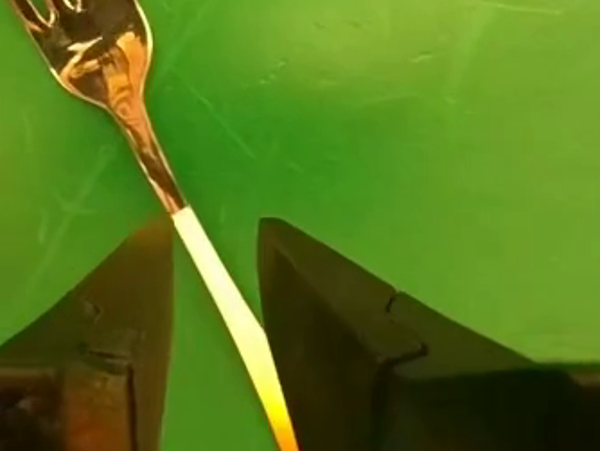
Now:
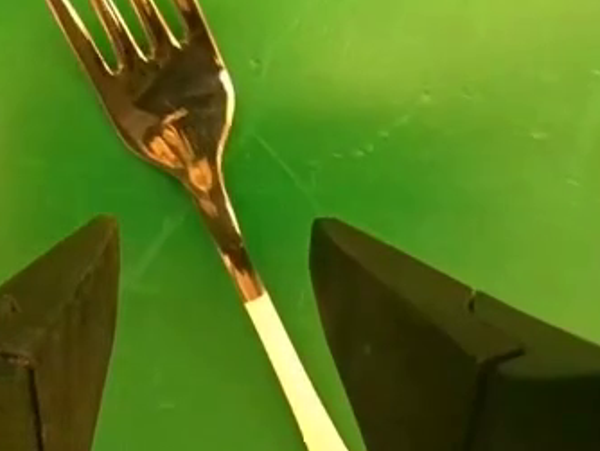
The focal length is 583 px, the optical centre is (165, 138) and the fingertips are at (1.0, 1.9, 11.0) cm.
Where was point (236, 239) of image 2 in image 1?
[159, 160]
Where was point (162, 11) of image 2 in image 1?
out of view
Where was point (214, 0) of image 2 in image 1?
out of view
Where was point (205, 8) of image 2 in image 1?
out of view
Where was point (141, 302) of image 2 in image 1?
[86, 223]
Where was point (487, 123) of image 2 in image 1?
[372, 52]
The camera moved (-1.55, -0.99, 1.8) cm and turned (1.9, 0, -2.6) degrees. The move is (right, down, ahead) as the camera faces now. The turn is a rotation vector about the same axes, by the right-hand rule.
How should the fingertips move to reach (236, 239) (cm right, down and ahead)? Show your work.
In image 1: (159, 160)
Lens distortion: small
With the camera's turn undone = (159, 160) rotated by (-1.9, 0, 2.6) degrees = (158, 179)
Disparity in x = 158 - 236 = -78 px
Pixels from centre = 158 - 165 = -7 px
Depth = (focal length * move right - pixels from centre * move ahead) / disparity = (583 * (-1.55) - (-7) * 1.8) / (-78) = (-903.65 - (-12.6)) / (-78) = -891.05 / (-78) = 11.4 cm
Right of the camera = (x - centre x) * depth / focal length = (236 - 165) * 11.4 / 583 = 1.4 cm
Down from the camera = (y - centre y) * depth / focal length = (239 - 138) * 11.4 / 583 = 2.0 cm
Offset = (right, down, depth) - fingertips = (1.4, 2.0, 11.4) - (1.0, 1.9, 11.0) = (0.4, 0.1, 0.4) cm
If I closed now, would that point be between the fingertips? yes
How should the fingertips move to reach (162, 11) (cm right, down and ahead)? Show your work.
In image 1: out of view, so can't triangulate
Depth by eye ≈ 11.1 cm
Right of the camera = (x - centre x) * depth / focal length = (162 - 165) * 11.1 / 583 = -0.1 cm
Down from the camera = (y - centre y) * depth / focal length = (11 - 138) * 11.1 / 583 = -2.4 cm
Offset = (right, down, depth) - fingertips = (-0.1, -2.4, 11.1) - (1.0, 1.9, 11.0) = (-1.1, -4.3, 0.1) cm
If I closed now, would that point be between the fingertips? no
